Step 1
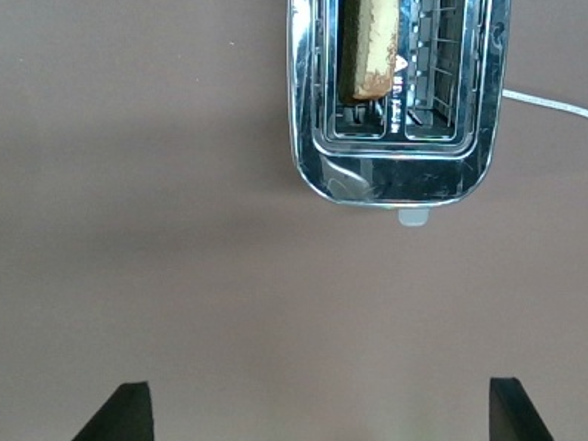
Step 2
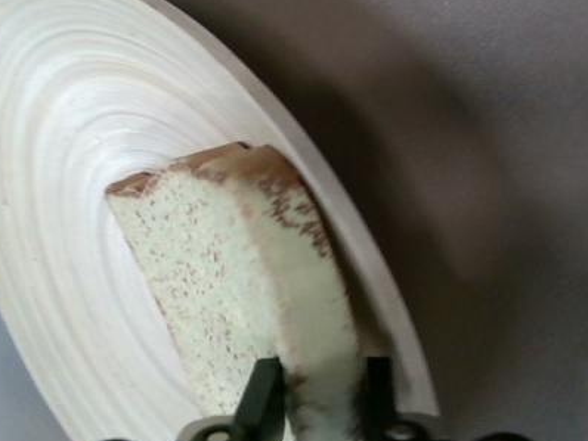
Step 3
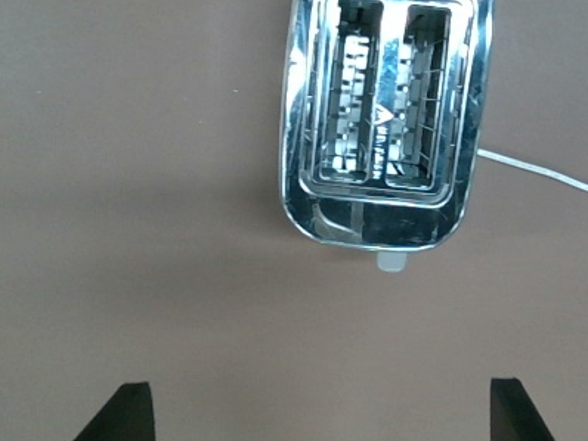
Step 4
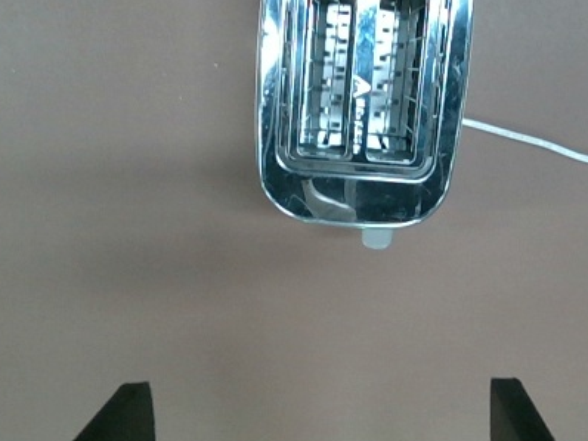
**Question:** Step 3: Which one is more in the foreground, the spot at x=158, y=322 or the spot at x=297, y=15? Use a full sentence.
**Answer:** Between the spot at x=158, y=322 and the spot at x=297, y=15, the one closer to the camera is the spot at x=297, y=15.

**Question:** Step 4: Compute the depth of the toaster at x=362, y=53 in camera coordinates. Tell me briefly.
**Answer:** The toaster at x=362, y=53 sits 40.3 cm from the camera.

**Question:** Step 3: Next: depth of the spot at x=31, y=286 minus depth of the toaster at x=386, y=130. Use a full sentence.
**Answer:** The range offset of the spot at x=31, y=286 beyond the toaster at x=386, y=130 is 24.6 cm.

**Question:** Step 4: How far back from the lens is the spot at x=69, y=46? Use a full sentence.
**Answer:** Looking through the camera, the spot at x=69, y=46 is about 59.8 cm away.

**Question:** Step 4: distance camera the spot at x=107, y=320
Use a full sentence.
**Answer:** From the look of it, the spot at x=107, y=320 is 67.5 cm from the camera.

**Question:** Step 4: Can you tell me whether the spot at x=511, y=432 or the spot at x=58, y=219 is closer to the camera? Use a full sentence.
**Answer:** Checking the spot at x=511, y=432 against the spot at x=58, y=219, the one with less depth is the spot at x=511, y=432.

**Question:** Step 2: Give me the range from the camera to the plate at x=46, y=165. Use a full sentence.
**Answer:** From the lens, the plate at x=46, y=165 is about 29.3 cm away.

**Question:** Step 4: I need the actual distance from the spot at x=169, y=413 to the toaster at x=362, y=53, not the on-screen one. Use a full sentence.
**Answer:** In the real scene, the spot at x=169, y=413 and the toaster at x=362, y=53 are separated by 49.3 cm, point to point.

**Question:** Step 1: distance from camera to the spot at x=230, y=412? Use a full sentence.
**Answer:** The spot at x=230, y=412 lies at roughly 69.9 cm from the camera.

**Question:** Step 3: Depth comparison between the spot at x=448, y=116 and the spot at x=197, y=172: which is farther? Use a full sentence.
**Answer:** Of the spot at x=448, y=116 and the spot at x=197, y=172, the one sitting further away is the spot at x=197, y=172.

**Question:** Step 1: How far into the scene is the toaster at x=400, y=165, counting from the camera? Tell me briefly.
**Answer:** The camera depth at the toaster at x=400, y=165 is 41.0 cm.

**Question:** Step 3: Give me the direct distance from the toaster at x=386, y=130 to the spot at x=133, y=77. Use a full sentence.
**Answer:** A straight line from the toaster at x=386, y=130 to the spot at x=133, y=77 would be 31.3 cm long.

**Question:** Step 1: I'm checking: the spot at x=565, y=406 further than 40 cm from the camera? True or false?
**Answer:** True.

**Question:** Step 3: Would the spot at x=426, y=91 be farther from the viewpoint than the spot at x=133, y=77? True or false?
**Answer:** False.

